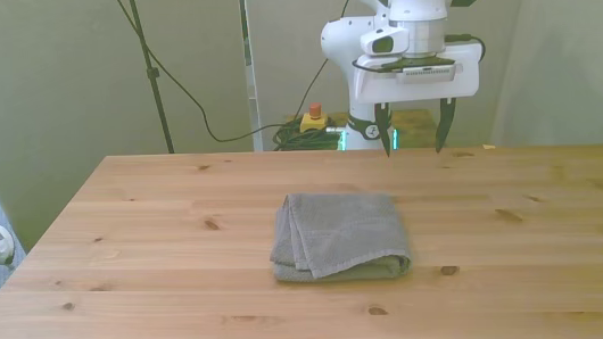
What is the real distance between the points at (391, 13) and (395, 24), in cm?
2.0
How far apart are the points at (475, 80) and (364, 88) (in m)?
0.17
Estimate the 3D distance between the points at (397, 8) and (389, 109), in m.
0.16
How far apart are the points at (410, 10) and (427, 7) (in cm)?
2.4
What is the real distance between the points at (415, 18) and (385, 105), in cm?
14.2
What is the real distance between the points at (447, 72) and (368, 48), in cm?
13.6
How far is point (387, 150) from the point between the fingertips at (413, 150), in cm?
4.9
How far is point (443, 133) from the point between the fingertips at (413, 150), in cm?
5.7
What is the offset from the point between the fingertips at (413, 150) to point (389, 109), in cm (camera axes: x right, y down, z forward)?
-5.0, -6.4, -4.5
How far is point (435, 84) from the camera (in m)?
0.71
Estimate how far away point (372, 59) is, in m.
0.68
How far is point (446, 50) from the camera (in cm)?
68.8
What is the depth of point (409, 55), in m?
0.67
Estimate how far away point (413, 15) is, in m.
0.64
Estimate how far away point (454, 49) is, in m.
0.69
